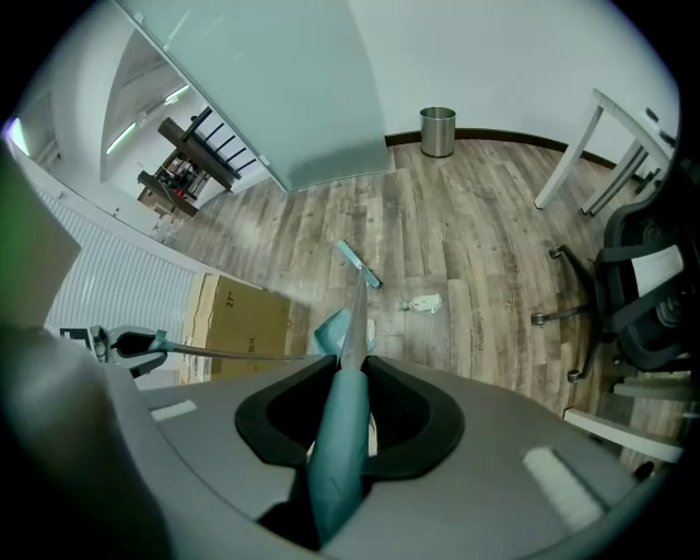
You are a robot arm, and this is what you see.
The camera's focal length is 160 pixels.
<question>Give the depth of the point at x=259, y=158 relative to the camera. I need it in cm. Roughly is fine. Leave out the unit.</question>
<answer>98</answer>
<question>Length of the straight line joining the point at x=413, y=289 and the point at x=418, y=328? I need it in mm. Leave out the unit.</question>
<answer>179</answer>
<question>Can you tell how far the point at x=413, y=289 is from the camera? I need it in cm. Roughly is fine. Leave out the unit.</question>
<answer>73</answer>
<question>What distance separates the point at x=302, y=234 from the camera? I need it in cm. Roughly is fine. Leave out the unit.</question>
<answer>107</answer>
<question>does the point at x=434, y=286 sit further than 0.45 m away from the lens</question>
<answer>Yep.</answer>
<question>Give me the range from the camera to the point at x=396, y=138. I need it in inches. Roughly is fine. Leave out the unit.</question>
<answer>41</answer>
